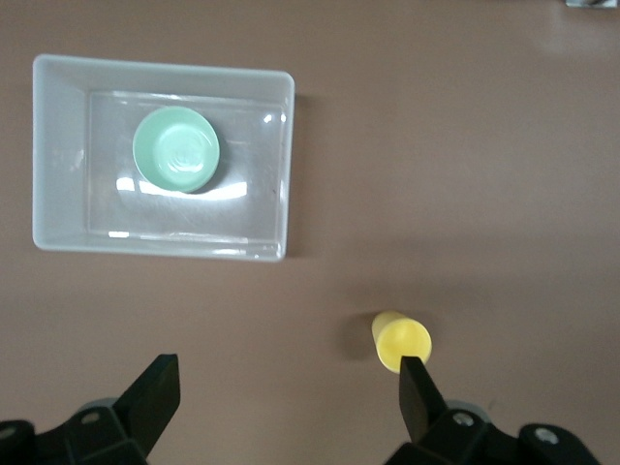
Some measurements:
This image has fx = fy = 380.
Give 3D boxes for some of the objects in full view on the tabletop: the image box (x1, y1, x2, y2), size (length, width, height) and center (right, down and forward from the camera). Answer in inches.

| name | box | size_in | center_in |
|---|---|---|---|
| clear plastic bin | [33, 55, 294, 261] | [12.7, 9.6, 3.7] | [-7.5, -3.6, 20.6] |

